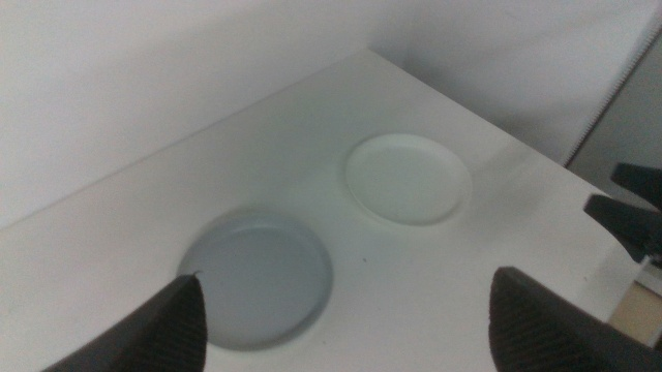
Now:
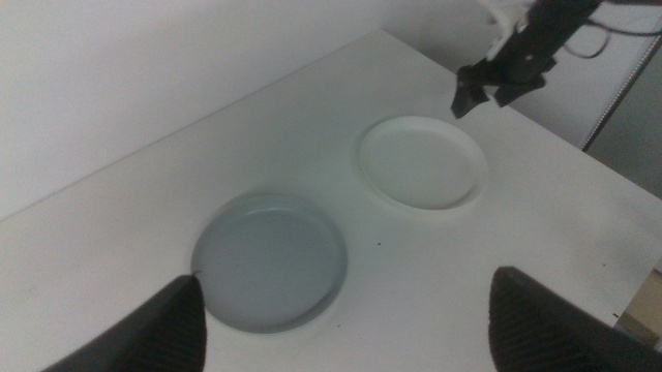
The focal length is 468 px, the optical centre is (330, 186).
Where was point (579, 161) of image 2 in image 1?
[561, 177]
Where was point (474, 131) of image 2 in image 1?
[457, 148]
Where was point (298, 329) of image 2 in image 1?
[284, 345]
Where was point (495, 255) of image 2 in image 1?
[479, 270]
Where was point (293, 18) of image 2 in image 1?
[280, 37]
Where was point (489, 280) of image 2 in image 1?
[473, 295]
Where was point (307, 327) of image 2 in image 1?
[293, 343]
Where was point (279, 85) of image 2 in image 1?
[267, 102]
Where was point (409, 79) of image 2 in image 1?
[394, 96]
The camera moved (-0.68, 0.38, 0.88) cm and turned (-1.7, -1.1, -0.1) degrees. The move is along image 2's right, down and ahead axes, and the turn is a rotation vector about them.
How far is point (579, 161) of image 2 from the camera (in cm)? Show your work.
Match in image 1: (561, 177)
Lens distortion: small
Without the rotation = (561, 177) rotated by (1.7, 1.1, 0.1) degrees = (573, 163)
Shift in x = 573 - 579 = -6 px, too small to triangulate
Depth by eye ~ 72.3 cm
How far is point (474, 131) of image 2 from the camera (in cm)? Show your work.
Match in image 1: (457, 148)
Lens distortion: small
Without the rotation = (457, 148) rotated by (1.7, 1.1, 0.1) degrees = (467, 134)
Shift in x = 467 - 474 = -7 px, too small to triangulate
Depth by eye ~ 75.7 cm
